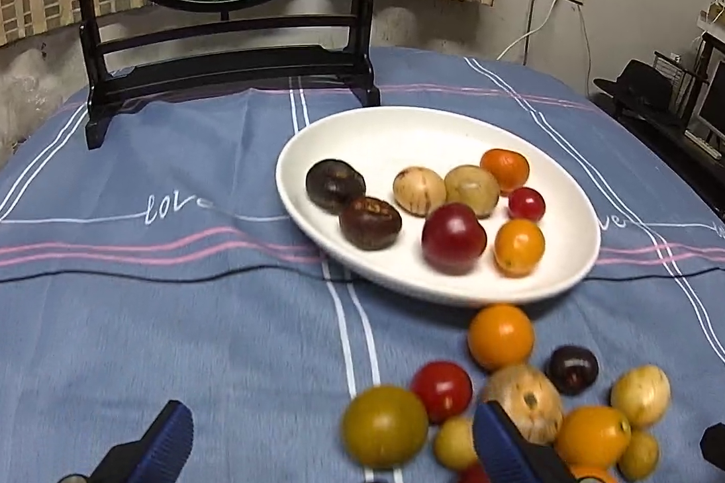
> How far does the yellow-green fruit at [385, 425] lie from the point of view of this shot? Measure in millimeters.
about 161 mm
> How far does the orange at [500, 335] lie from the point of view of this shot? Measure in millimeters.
about 198 mm
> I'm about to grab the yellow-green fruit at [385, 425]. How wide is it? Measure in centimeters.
about 3.8 cm
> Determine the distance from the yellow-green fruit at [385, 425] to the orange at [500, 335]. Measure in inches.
about 3.2 in
